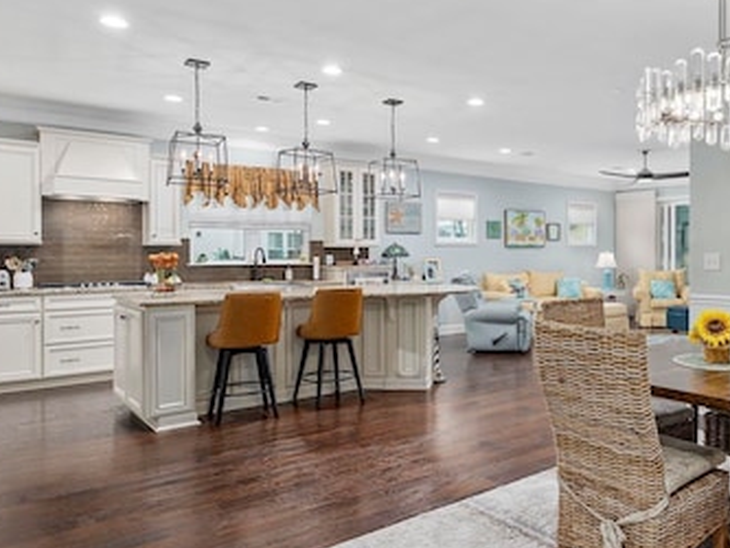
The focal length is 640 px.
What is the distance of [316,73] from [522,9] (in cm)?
197

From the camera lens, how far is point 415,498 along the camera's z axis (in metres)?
3.21

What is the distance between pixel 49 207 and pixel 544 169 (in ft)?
22.1

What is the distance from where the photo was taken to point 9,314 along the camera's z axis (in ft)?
20.3

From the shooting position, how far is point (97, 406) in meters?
5.54

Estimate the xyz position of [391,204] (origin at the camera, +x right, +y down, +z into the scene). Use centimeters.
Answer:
(41, -94, 883)

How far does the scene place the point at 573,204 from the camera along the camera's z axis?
426 inches

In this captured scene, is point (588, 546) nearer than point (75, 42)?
Yes

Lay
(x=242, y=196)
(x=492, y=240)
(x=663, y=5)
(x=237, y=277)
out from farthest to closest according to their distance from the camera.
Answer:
1. (x=492, y=240)
2. (x=237, y=277)
3. (x=242, y=196)
4. (x=663, y=5)

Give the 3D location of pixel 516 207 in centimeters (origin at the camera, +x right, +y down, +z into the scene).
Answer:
(246, -108, 1009)

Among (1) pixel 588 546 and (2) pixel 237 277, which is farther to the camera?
(2) pixel 237 277

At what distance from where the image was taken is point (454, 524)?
2845 mm

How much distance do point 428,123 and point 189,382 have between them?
3592 mm

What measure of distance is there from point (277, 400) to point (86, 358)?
217 cm

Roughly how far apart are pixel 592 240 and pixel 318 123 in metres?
6.20

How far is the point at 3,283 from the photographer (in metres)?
6.36

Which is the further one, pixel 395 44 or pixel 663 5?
pixel 395 44

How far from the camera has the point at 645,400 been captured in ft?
5.88

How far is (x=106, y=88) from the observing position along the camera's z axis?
5.88 m

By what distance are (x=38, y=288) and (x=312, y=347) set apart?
278 cm

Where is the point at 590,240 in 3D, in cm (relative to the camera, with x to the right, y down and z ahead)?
(409, -61, 1105)

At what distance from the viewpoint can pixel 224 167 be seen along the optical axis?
5189 millimetres

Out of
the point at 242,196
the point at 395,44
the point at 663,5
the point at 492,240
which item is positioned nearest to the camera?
the point at 663,5
